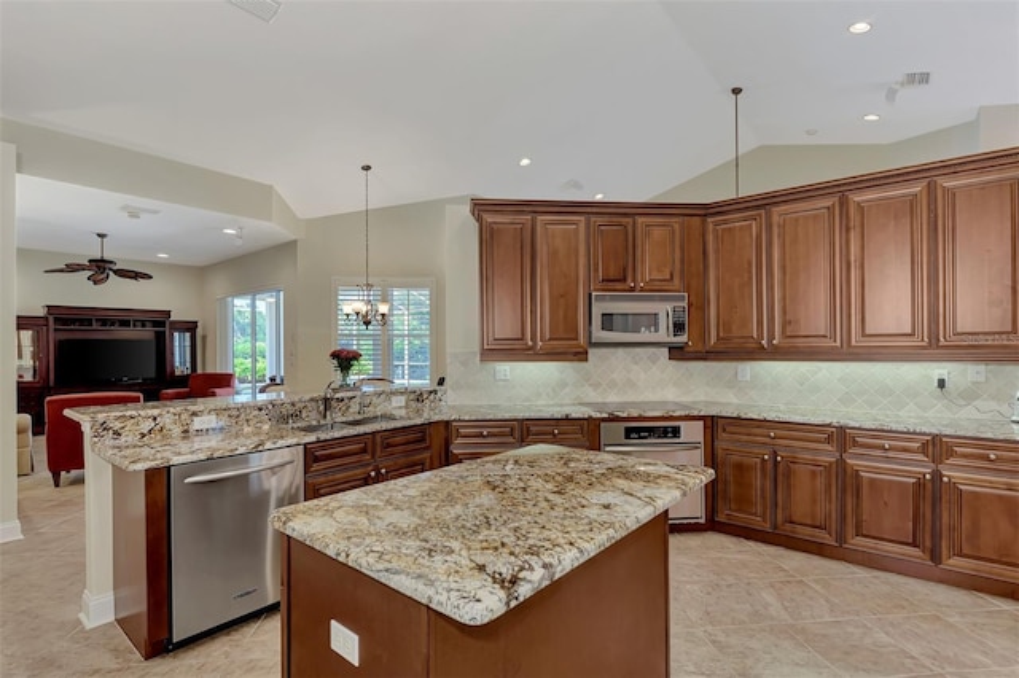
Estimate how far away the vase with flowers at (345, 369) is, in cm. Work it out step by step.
Endpoints: (344, 347), (344, 387)
Actual span ≈ 27.4 cm
Span in the image = 387 - 347 = 40 px
Focal length ≈ 510 px
Depth = focal length × actual span / span in the image = 510 × 27.4 / 40 = 349.4 cm
